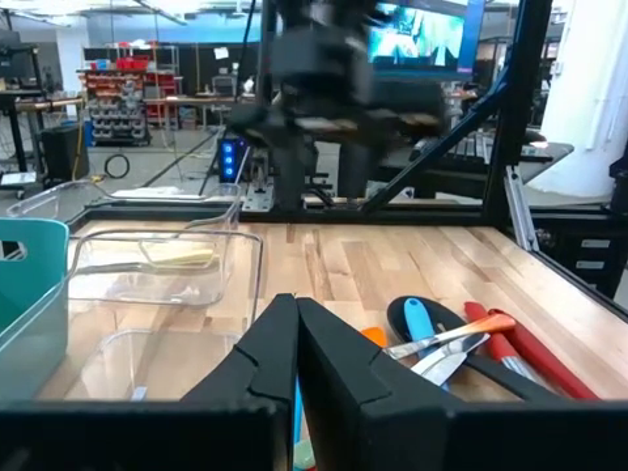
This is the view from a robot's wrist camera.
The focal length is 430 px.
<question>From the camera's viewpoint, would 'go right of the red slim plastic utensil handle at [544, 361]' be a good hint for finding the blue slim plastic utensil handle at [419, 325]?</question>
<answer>No.</answer>
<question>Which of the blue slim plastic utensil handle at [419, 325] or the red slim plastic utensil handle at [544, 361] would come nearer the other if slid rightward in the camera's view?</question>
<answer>The blue slim plastic utensil handle.</answer>
